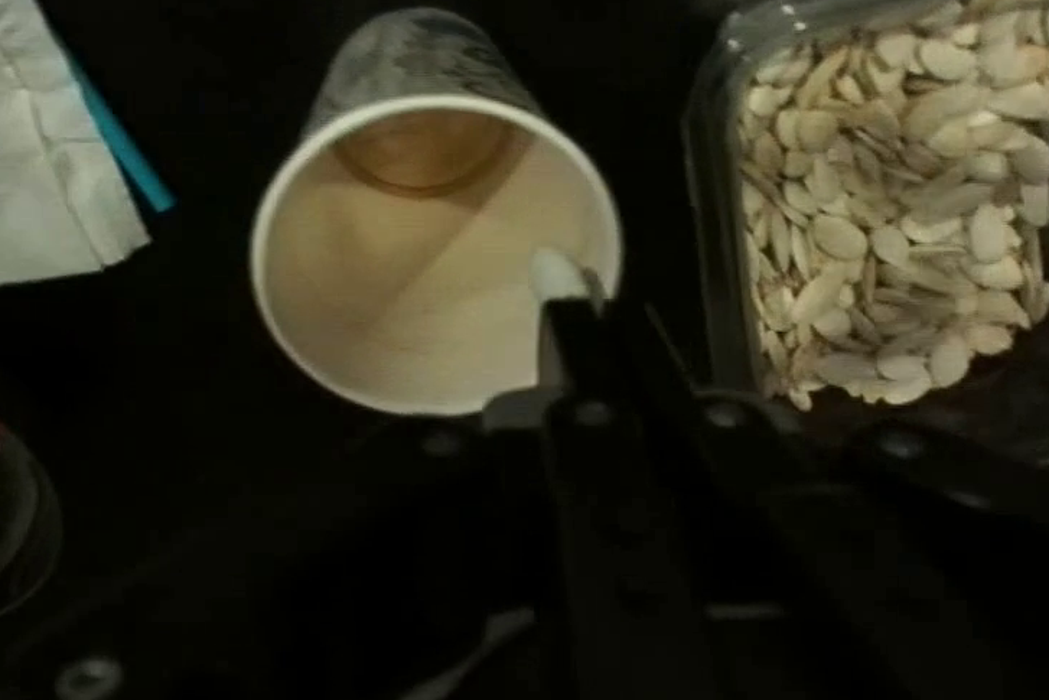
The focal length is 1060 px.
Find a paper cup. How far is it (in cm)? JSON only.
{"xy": [430, 182], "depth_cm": 34.6}
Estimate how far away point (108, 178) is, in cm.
35.6
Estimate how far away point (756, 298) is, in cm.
34.8
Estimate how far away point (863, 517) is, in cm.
10.0
